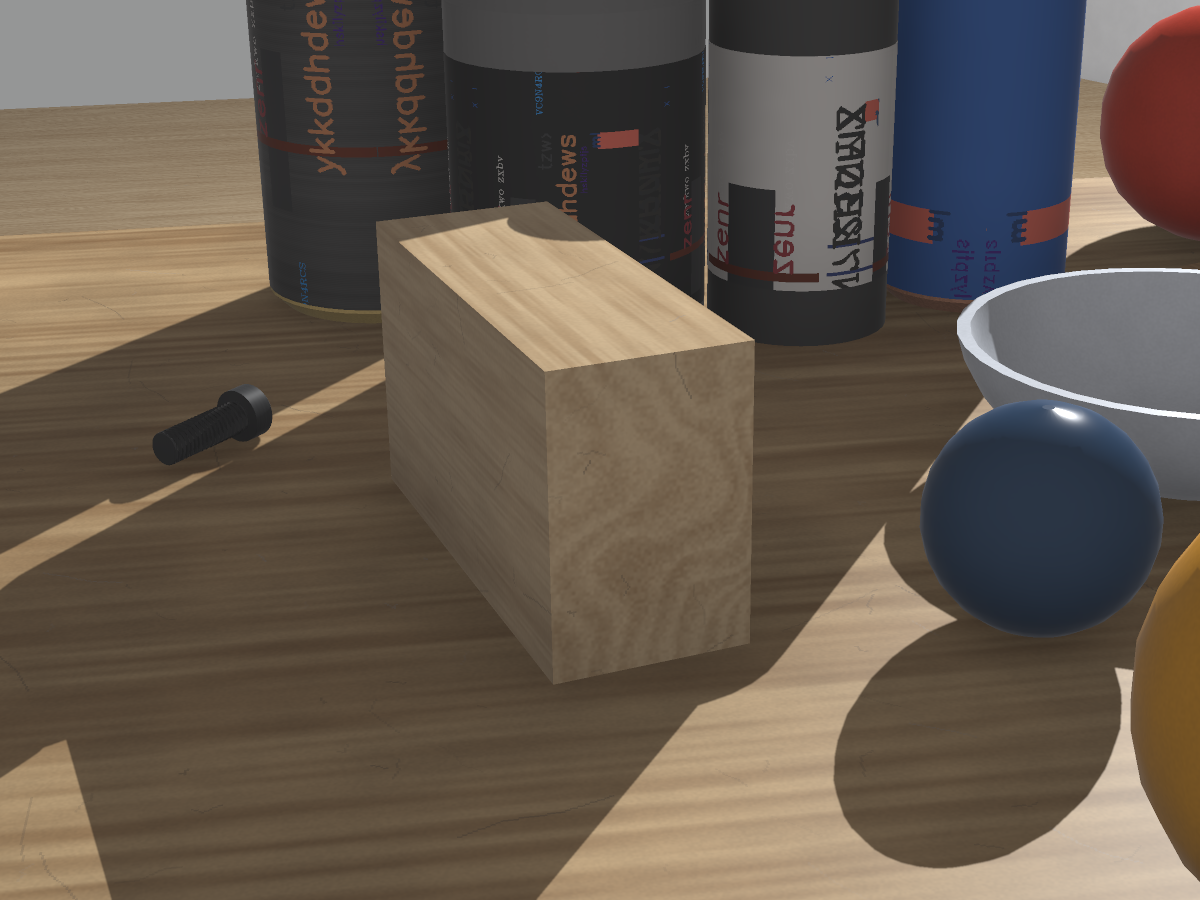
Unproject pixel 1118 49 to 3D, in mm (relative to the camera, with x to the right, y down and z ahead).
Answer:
(1305, -1008, 4822)

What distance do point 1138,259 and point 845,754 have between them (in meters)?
0.30

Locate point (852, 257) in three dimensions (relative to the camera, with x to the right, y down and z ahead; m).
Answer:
(0.065, -0.050, 0.494)

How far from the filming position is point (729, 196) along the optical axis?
49.5cm

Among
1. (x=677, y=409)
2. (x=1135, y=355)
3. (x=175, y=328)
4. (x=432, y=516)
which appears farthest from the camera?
(x=175, y=328)

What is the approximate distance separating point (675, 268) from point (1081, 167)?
3.79 metres

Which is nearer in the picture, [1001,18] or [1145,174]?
[1001,18]

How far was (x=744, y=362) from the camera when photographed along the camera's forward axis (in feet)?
1.07

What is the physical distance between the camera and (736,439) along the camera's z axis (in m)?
0.33

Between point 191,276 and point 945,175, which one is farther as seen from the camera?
point 191,276

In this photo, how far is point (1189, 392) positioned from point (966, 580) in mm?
140

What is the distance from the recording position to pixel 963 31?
49.2cm

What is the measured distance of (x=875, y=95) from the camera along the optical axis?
1.581ft

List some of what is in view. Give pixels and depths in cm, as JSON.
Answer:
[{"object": "bolt", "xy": [216, 425], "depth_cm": 43.2}]

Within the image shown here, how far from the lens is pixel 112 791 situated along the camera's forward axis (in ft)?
1.00

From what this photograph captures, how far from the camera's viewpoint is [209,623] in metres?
0.36

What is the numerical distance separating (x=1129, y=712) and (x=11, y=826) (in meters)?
0.18

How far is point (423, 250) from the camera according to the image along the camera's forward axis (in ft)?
1.25
